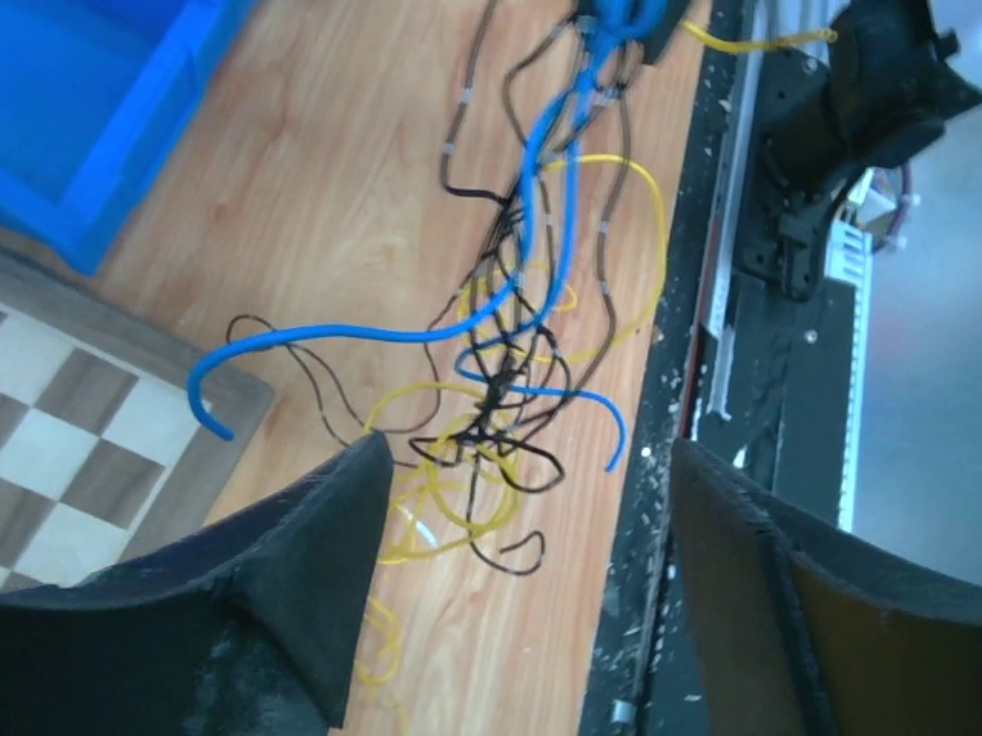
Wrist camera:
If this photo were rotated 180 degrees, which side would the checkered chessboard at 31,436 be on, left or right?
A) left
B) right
B
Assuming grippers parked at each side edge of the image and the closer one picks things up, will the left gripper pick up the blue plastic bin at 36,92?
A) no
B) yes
B
